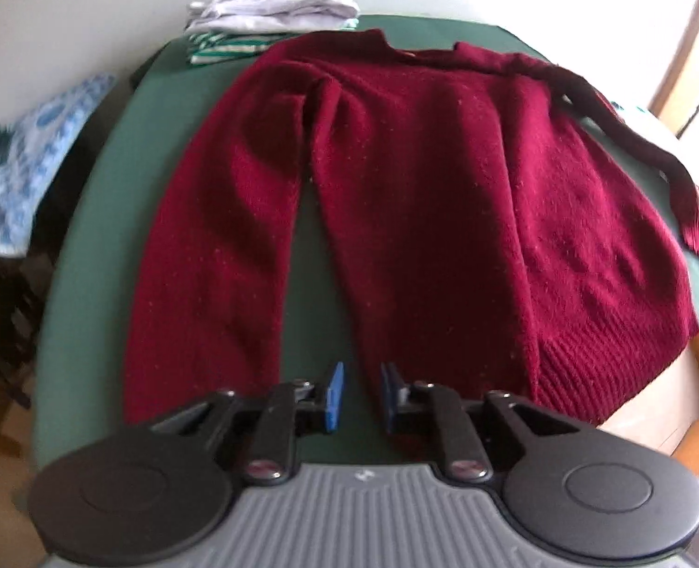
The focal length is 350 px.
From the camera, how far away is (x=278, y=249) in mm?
238

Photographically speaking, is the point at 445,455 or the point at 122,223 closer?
the point at 445,455

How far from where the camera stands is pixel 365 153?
11.70 inches

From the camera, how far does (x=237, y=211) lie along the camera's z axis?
10.08 inches

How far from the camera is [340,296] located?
0.234 m

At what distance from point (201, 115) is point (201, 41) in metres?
0.191

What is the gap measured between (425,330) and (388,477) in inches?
5.94

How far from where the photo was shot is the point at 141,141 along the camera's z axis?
0.326 m

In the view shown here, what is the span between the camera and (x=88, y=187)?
285 millimetres

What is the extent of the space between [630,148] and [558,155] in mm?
219

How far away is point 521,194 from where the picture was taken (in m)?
0.254

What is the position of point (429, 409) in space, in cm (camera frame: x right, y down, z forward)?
(2.3, 3.7, 9.4)

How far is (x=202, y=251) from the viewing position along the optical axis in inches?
9.40

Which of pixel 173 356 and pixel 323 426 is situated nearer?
pixel 323 426

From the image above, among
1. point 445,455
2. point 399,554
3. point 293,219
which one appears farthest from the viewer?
point 293,219

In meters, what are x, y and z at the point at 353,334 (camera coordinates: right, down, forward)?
(0.002, 0.032, 0.219)

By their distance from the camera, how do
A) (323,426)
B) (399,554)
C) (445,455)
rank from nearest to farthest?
(399,554) < (445,455) < (323,426)

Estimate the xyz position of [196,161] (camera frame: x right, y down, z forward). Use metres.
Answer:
(-0.146, -0.116, 0.291)

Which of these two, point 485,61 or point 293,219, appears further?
point 485,61

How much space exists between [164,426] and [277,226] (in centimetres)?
19.0

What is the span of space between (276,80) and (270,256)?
25.8 cm

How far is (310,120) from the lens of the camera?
31.4 cm

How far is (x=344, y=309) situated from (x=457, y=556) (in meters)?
0.192
